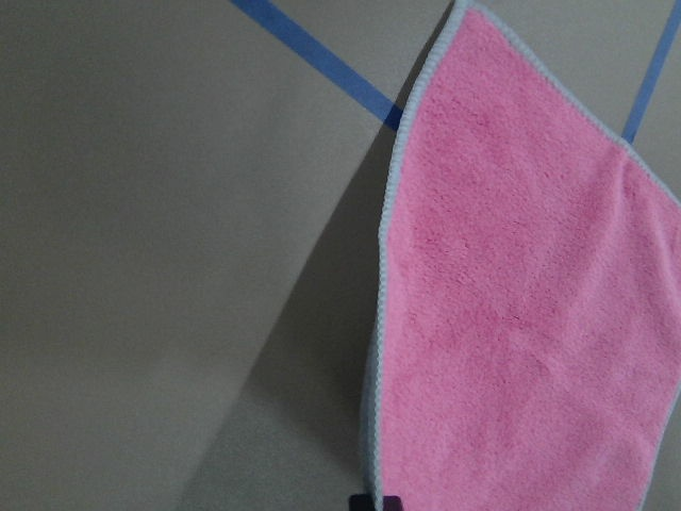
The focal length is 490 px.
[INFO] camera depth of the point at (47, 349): 168 millimeters
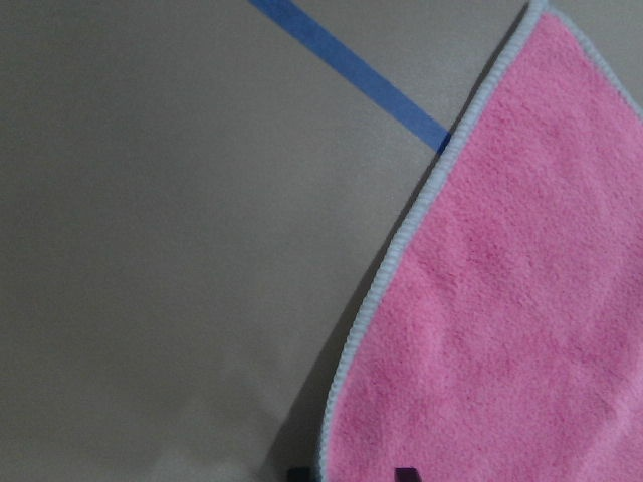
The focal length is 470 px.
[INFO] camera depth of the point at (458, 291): 185 millimeters
